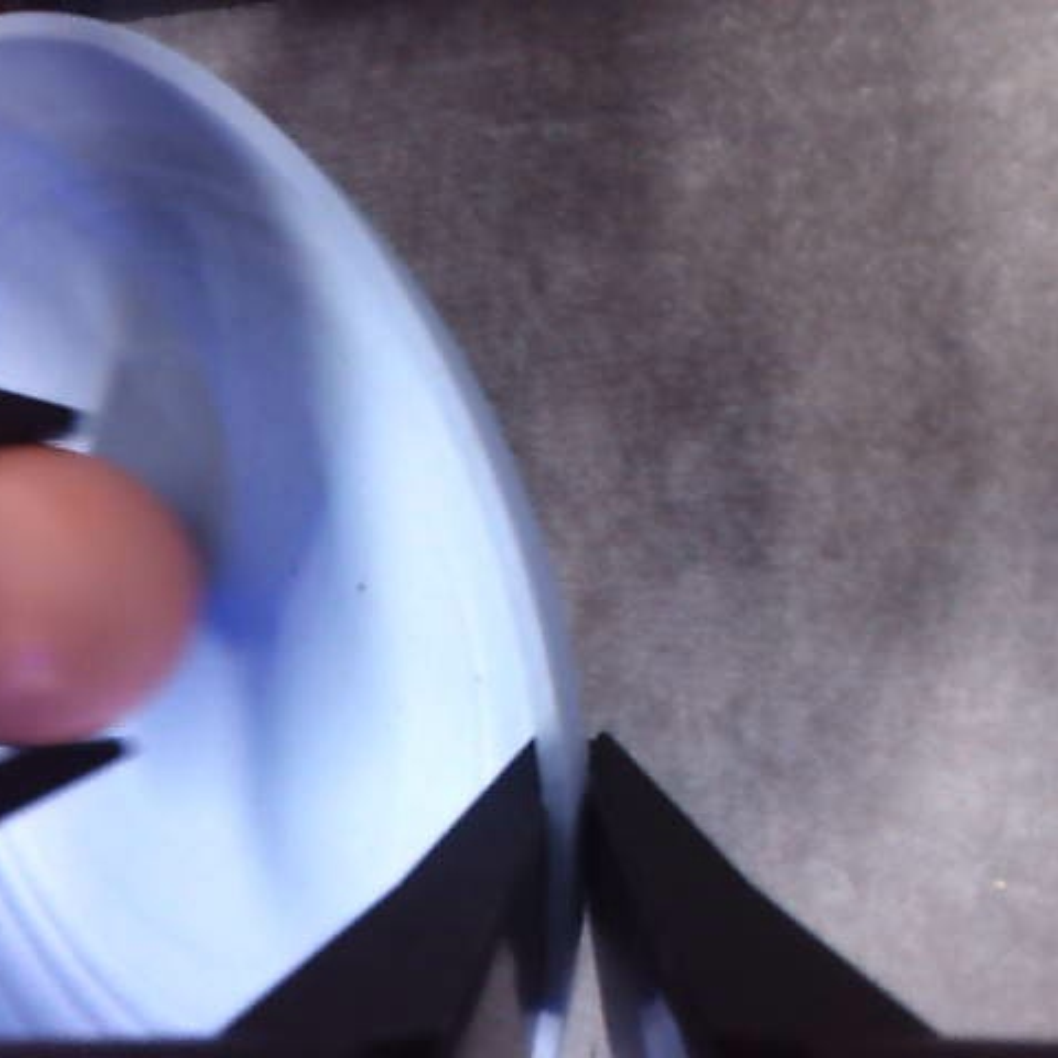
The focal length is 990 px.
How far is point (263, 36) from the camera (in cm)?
23.2
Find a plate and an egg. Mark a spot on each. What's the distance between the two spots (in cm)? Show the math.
Plate: pixel (353, 620), depth ≈ 15.0 cm
Egg: pixel (31, 591), depth ≈ 14.6 cm
Offset across the image ≈ 4.6 cm
Depth offset = 15.0 − 14.6 = 0.4 cm
Total distance = √(offset across the image² + depth offset²) = √(4.6² + 0.4²) = 4.6 cm
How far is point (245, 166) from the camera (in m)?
0.14
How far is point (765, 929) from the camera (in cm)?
7.9
